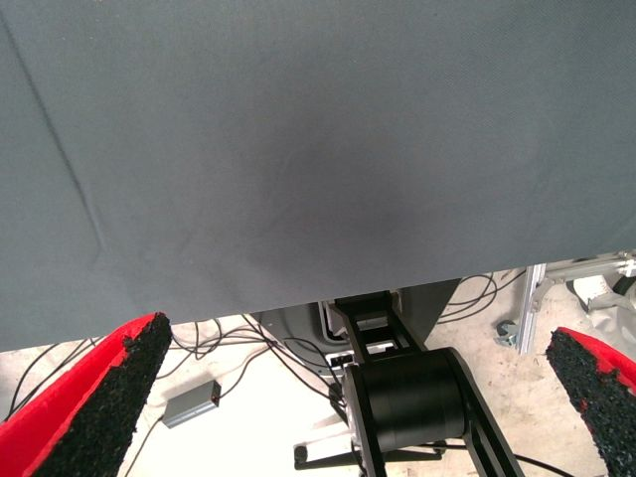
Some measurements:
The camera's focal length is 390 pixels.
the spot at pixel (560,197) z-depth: 25.6 centimetres.
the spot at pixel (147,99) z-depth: 19.7 centimetres.
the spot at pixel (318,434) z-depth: 161.6 centimetres.
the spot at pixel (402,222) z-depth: 25.0 centimetres.
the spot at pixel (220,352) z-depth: 137.0 centimetres.
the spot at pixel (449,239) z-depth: 26.0 centimetres.
